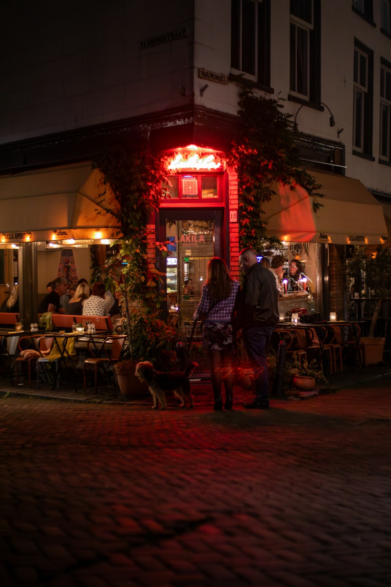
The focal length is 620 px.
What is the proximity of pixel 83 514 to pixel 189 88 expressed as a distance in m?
7.15

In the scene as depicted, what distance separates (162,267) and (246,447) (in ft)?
15.6

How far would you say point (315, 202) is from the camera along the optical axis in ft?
36.9

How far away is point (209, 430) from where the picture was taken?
23.1 ft

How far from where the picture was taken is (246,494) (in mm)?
4918

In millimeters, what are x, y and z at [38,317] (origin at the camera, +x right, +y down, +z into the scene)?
(-3196, 482, 12703)

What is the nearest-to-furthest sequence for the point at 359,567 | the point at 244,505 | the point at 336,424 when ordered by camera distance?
the point at 359,567, the point at 244,505, the point at 336,424

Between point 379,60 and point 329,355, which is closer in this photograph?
point 329,355

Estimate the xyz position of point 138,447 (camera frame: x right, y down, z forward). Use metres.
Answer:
(-0.58, 1.57, 6.35)

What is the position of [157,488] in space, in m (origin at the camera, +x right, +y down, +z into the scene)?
(-0.30, 1.57, 5.03)

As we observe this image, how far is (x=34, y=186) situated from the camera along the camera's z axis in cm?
1124

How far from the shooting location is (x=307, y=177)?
10984mm

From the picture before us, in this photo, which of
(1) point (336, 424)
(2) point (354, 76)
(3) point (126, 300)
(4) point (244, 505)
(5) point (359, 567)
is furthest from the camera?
(2) point (354, 76)

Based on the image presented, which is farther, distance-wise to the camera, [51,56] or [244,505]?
[51,56]

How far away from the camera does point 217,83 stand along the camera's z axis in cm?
1012

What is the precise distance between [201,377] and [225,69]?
506 centimetres

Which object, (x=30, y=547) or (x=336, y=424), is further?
(x=336, y=424)

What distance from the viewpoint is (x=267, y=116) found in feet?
34.6

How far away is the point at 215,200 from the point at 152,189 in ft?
3.84

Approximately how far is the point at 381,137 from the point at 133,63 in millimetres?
8845

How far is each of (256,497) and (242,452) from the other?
129cm

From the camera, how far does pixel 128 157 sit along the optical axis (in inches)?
396

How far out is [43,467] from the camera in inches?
222
